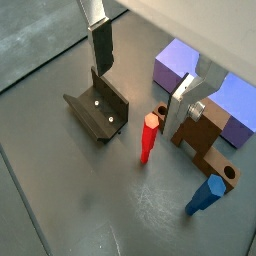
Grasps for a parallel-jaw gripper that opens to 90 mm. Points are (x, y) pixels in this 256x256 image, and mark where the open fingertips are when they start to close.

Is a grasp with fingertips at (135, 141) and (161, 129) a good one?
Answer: Yes

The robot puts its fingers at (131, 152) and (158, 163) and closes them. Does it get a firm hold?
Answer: No

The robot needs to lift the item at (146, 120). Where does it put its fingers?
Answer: [[136, 130], [162, 139]]

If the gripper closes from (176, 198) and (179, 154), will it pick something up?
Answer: No

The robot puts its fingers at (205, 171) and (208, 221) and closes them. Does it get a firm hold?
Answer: Yes

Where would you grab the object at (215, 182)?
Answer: [[195, 177], [218, 213]]

